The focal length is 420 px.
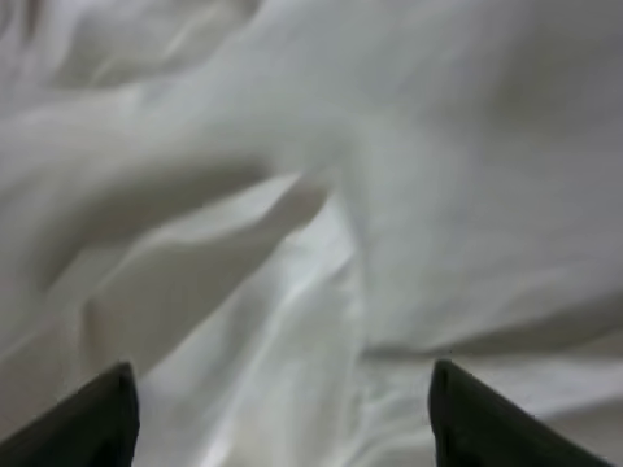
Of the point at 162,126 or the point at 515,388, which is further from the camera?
the point at 515,388

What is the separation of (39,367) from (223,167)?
10.7 centimetres

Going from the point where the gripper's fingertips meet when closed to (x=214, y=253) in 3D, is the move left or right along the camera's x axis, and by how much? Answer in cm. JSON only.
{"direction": "left", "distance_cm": 3.1}

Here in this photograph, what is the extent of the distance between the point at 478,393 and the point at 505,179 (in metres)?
0.118

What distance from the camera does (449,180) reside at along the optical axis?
0.558 ft

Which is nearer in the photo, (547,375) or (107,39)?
(107,39)

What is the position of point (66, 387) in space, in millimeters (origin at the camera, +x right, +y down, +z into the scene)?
(-96, 61, 159)

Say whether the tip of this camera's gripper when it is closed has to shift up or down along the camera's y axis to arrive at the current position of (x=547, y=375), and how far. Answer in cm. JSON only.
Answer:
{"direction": "down", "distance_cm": 2.5}

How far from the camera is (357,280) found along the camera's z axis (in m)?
0.169

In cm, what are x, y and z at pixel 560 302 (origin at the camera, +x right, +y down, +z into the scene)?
(10.2, 2.9, 17.9)

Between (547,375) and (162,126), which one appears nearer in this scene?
(162,126)

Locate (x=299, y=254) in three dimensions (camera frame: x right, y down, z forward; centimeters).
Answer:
(-0.5, 0.8, 16.6)

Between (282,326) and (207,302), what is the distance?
3.1cm

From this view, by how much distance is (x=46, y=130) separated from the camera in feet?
0.500

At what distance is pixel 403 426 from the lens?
0.574 feet

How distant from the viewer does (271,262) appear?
0.540ft

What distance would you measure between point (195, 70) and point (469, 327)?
0.487 feet

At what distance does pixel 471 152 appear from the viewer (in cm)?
17.0

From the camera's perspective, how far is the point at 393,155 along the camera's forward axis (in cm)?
16.7

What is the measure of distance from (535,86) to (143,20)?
0.154 m

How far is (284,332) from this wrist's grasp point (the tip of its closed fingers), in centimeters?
7.3

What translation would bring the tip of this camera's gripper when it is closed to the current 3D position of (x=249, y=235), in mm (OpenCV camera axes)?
(-18, -33, 68)

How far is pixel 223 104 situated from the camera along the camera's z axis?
159mm

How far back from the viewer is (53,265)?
15.6 cm

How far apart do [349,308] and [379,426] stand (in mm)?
51
